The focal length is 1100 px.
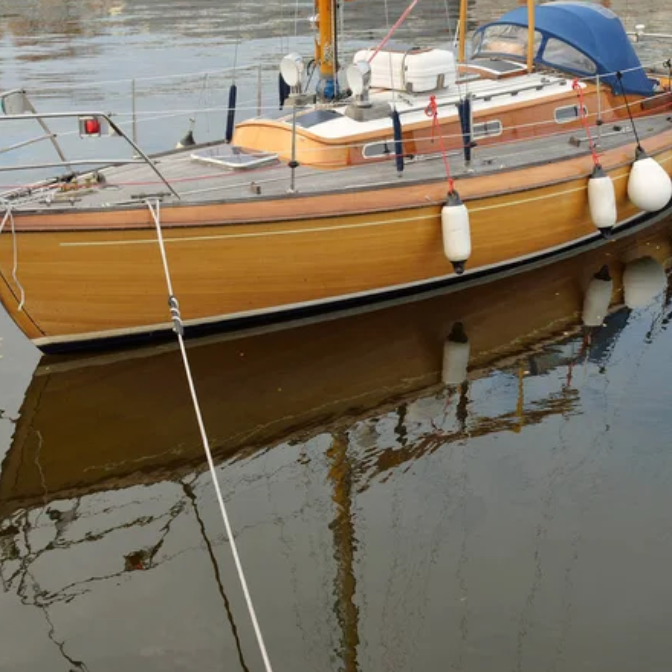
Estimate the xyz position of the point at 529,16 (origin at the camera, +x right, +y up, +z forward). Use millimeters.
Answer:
(2763, 4579, 15944)

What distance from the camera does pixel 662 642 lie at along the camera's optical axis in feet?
25.8

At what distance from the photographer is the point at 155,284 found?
38.9ft

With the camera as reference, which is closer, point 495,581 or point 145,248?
point 495,581

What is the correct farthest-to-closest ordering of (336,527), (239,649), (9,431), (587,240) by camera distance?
(587,240), (9,431), (336,527), (239,649)

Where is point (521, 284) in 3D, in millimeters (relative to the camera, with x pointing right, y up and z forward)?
(2424, 667, 14451)

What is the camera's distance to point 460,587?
8504mm

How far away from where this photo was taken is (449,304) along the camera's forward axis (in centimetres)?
1379

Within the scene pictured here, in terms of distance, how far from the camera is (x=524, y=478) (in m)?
10.1

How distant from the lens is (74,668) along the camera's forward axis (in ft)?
25.2

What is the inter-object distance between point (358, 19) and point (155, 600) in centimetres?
3205

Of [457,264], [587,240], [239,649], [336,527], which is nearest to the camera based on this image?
[239,649]

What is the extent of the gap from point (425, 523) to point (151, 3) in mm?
34589

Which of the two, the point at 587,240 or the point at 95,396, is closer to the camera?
the point at 95,396

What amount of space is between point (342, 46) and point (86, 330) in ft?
68.6

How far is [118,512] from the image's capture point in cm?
968

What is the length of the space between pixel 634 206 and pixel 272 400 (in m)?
6.83

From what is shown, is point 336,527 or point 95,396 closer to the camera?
point 336,527

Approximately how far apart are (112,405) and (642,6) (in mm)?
30602

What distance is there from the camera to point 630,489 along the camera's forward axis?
9807 mm

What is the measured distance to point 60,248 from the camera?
36.8ft

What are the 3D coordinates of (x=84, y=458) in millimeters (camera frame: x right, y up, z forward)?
(-2449, -1198, 10595)

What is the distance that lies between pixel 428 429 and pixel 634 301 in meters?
4.43
